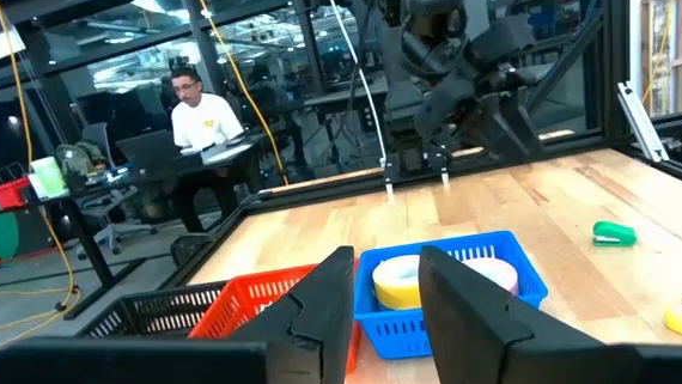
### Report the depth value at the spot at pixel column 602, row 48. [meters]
0.6 m

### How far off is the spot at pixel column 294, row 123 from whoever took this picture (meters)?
3.4 m

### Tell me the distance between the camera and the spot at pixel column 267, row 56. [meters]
3.3 m

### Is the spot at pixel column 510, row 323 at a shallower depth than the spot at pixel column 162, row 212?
yes

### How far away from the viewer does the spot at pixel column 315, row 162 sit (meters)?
3.5 m

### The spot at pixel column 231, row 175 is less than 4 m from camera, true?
yes

